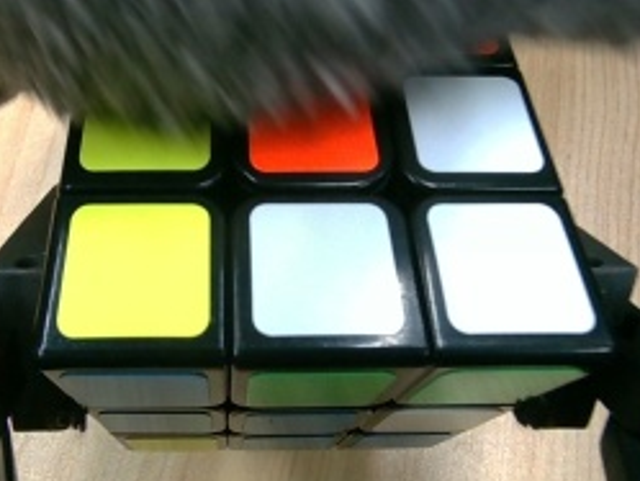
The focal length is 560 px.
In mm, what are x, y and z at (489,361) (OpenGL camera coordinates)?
(19, -14, -67)

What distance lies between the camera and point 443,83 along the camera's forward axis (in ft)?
0.272

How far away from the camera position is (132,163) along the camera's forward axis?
0.071 meters

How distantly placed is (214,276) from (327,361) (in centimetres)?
1.6

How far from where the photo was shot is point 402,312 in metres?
0.067

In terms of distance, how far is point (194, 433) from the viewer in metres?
0.102

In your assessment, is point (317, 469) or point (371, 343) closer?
point (371, 343)

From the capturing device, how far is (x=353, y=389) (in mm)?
73

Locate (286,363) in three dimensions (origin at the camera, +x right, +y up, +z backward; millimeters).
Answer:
(-4, -14, -64)

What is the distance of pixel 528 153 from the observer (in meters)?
0.080

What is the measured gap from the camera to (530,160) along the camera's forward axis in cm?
7.9

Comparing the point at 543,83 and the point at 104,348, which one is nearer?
the point at 104,348

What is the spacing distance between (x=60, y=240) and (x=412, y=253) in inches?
1.72

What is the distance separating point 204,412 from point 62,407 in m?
0.021

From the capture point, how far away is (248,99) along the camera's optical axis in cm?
7.1

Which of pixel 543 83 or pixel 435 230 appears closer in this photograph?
pixel 435 230

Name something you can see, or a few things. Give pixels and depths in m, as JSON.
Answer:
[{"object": "puzzle cube", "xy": [320, 268], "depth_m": 0.068}, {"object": "cloth", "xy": [212, 3], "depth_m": 0.064}]

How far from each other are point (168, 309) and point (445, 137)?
0.044 metres
